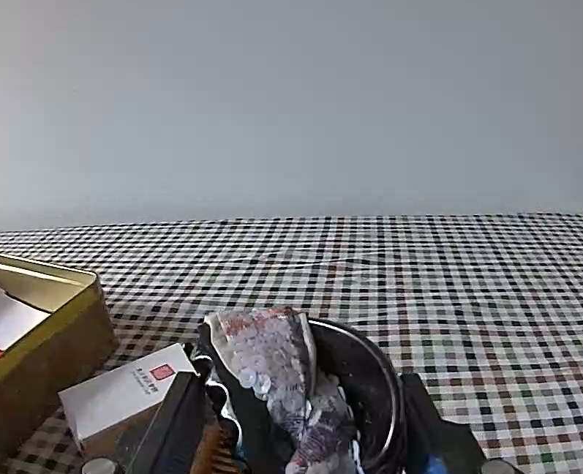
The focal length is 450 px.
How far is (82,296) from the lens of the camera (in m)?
0.247

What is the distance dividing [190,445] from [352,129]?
407 mm

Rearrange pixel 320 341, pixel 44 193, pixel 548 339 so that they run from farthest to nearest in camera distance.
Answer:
pixel 44 193 → pixel 548 339 → pixel 320 341

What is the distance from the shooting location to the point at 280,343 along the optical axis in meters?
0.106

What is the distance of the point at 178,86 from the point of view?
1.499ft

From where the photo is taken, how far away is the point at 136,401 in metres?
0.197

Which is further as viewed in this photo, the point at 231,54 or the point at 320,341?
the point at 231,54

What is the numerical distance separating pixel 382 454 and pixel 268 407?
2.8 centimetres

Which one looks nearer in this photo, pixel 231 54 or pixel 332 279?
pixel 332 279

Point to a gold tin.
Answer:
(20, 385)

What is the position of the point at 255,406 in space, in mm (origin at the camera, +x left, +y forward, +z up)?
(8, 97, -38)

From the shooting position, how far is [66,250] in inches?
17.54

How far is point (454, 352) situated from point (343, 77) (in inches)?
11.81

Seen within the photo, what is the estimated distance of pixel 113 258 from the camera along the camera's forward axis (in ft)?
1.368

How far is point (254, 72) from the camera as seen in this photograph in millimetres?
445

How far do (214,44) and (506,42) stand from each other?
307mm

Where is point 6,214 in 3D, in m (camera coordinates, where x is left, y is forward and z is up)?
(0.396, 0.536, 0.037)

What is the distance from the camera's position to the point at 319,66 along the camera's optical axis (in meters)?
0.437
